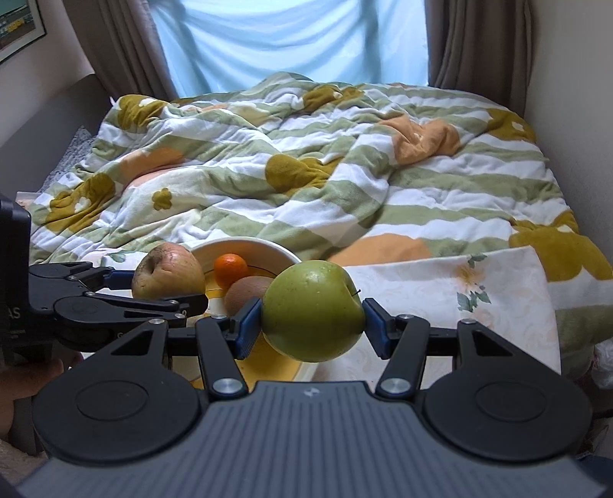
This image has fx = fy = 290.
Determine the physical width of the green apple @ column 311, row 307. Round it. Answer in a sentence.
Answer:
It measures about 5 centimetres.
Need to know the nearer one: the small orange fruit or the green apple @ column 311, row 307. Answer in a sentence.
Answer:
The closer one is the green apple.
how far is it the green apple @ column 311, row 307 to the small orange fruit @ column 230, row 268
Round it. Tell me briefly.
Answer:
About 17 centimetres, straight-line.
